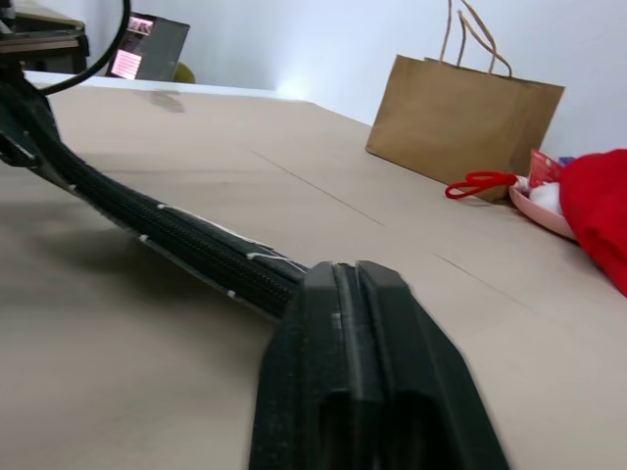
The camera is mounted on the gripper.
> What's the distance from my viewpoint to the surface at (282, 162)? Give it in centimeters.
48.3
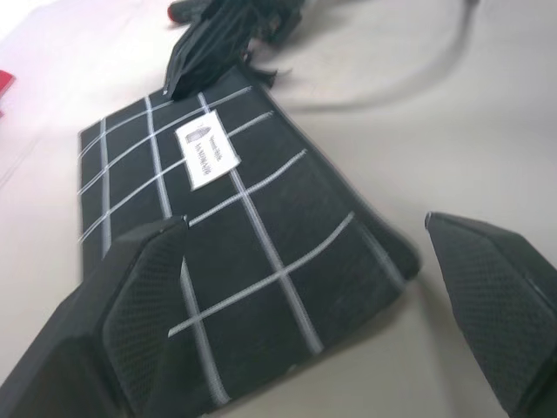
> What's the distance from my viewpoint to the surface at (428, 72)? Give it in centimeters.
17.3
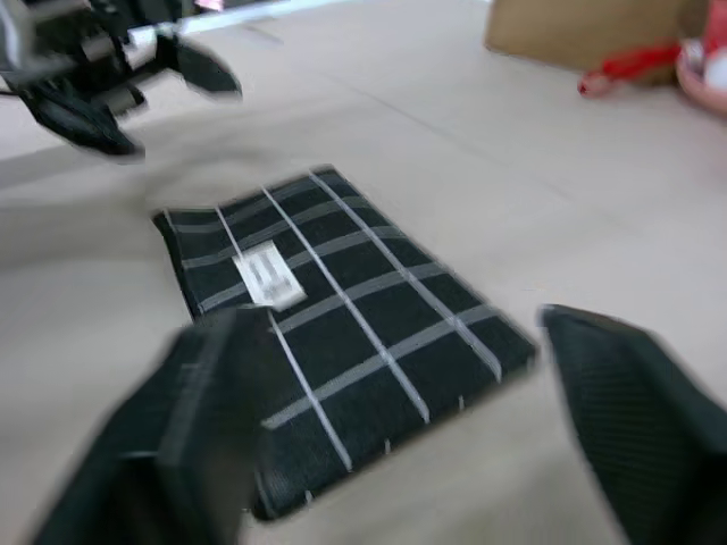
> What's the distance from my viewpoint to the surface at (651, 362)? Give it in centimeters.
6.8
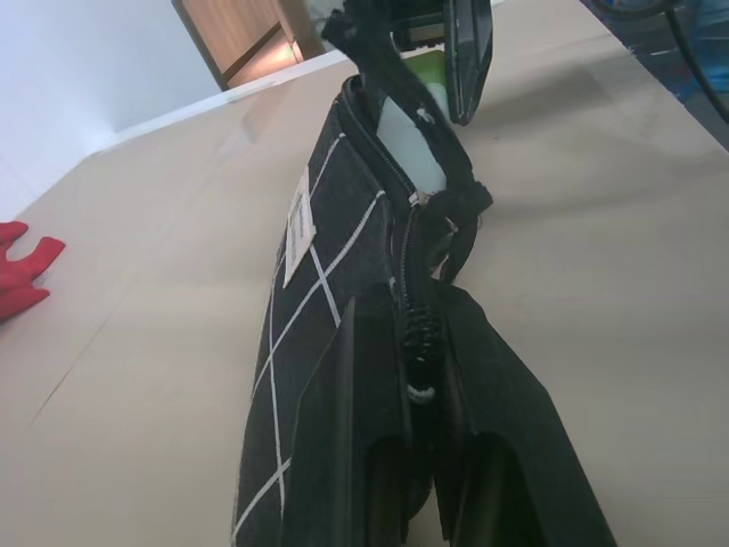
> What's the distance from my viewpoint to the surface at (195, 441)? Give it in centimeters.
20.5
